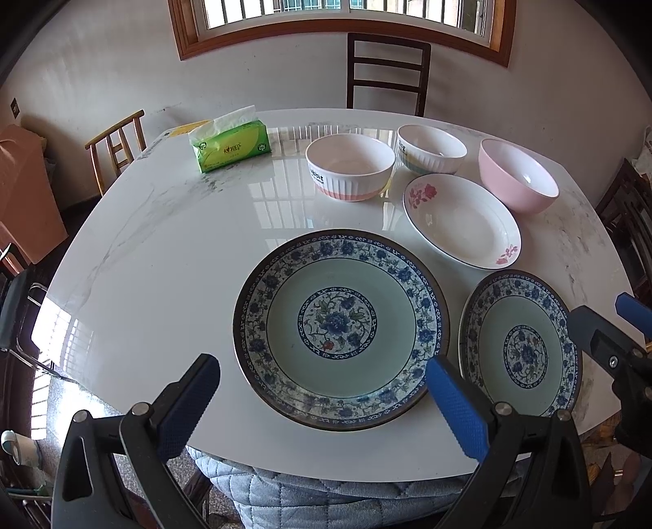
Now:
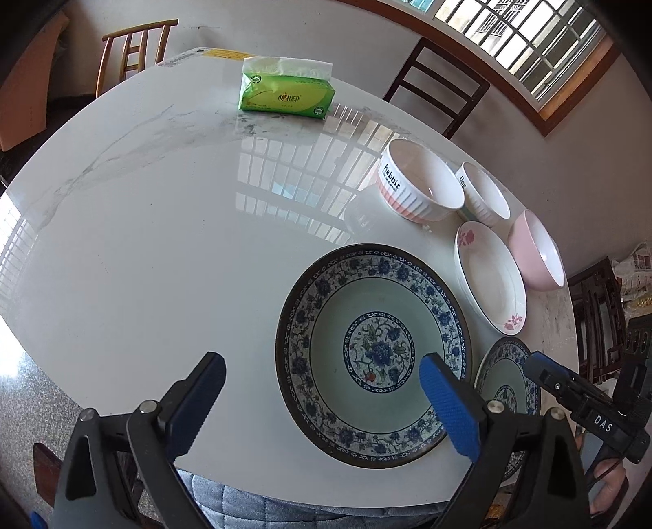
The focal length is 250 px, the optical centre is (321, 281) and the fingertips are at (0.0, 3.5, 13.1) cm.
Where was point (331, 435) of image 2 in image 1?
[290, 400]
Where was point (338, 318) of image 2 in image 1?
[289, 302]
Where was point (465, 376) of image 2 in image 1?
[442, 324]
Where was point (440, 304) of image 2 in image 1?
[395, 263]
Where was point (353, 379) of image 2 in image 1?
[311, 350]
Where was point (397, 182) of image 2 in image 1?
[320, 176]
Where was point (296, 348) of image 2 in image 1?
[253, 332]
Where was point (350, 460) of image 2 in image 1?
[313, 424]
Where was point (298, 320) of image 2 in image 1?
[252, 311]
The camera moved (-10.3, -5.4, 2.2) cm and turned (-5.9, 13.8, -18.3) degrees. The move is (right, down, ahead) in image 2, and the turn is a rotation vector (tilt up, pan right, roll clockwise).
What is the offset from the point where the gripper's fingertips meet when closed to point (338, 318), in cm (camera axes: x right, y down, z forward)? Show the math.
Match in image 1: (289, 302)
Lens distortion: small
With the camera's turn undone = (289, 302) rotated by (5.9, -13.8, 18.3) degrees = (224, 255)
Parallax in x = 224 − 338 = -114 px
Pixels from centre = 224 − 321 = -97 px
Depth = (focal length × move right − pixels from centre × move ahead) ÷ parallax = (250 × (-10.3) − (-97) × 2.2) ÷ (-114) = (-2575 − (-213.4)) ÷ (-114) = -2361.6 ÷ (-114) = 20.7 cm
Right of the camera = (x − centre x) × depth ÷ focal length = (338 − 321) × 20.7 ÷ 250 = 1.4 cm
Down from the camera = (y − centre y) × depth ÷ focal length = (318 − 281) × 20.7 ÷ 250 = 3.1 cm
From the fingertips = (right, down, depth) − fingertips = (1.4, 3.1, 20.7) − (0.0, 3.5, 13.1) = (1.4, -0.4, 7.6) cm
Between the fingers? no
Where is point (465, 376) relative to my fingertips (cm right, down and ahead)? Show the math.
Match in image 1: (442, 324)
Lens distortion: too large to triangulate
Depth by eye ≈ 21.0 cm
Right of the camera ≈ 14.7 cm
Down from the camera ≈ 9.7 cm
From the fingertips = (right, down, depth) − fingertips = (14.7, 9.7, 21.0) − (0.0, 3.5, 13.1) = (14.7, 6.2, 7.9) cm
Between the fingers? no
